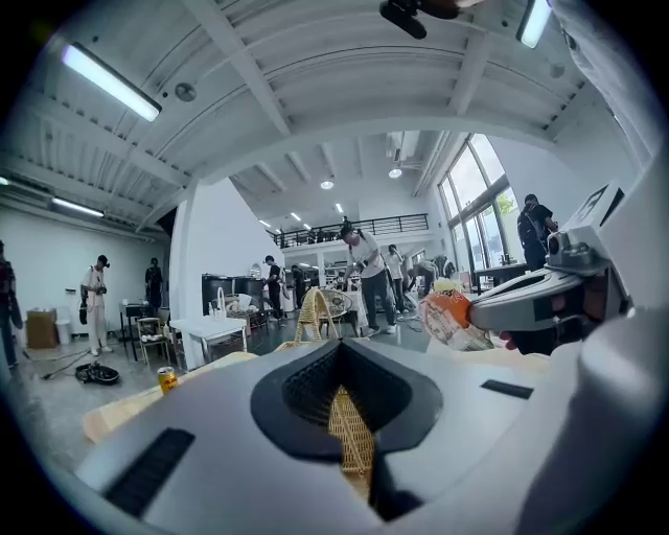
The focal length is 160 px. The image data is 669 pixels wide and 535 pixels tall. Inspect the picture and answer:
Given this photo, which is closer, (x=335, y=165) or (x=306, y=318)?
(x=306, y=318)

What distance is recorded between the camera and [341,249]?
6267 mm

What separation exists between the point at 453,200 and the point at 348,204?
4047 millimetres

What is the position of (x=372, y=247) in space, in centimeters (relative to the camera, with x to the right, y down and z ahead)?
(49.1, -23.0, 210.7)

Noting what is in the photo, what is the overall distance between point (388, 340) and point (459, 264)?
4.630m

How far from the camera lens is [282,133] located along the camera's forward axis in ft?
4.305

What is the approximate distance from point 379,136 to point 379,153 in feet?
2.513

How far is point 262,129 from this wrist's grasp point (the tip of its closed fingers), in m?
2.164

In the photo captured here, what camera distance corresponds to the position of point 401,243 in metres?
5.936

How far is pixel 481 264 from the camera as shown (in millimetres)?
3623

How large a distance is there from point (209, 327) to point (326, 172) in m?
6.639

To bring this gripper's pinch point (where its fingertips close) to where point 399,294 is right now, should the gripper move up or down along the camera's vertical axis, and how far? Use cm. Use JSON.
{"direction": "down", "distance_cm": 60.4}

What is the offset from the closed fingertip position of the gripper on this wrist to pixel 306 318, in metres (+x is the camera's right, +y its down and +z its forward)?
(-0.050, 0.023, 0.101)

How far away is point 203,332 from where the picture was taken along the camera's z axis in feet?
3.049

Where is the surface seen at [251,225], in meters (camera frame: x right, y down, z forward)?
(-2.181, -0.994, 3.685)

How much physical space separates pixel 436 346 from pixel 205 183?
2.881 metres

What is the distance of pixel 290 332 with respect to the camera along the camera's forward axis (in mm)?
2512

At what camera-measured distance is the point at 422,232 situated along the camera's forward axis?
5.625 meters

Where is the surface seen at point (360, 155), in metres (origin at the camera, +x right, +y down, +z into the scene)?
(0.833, -3.873, 4.916)

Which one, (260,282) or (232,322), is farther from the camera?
(260,282)

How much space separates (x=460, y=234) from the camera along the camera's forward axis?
4.466 m

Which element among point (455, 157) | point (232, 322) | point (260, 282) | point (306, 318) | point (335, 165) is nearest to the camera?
point (306, 318)

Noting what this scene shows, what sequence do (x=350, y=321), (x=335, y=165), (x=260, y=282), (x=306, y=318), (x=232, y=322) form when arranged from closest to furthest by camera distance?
(x=306, y=318), (x=232, y=322), (x=350, y=321), (x=260, y=282), (x=335, y=165)

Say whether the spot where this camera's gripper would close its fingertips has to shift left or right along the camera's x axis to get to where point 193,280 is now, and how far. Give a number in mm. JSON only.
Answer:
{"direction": "left", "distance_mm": 1748}

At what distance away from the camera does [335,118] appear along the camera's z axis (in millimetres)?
1268

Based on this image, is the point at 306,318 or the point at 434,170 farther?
the point at 434,170

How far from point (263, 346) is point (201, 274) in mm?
1264
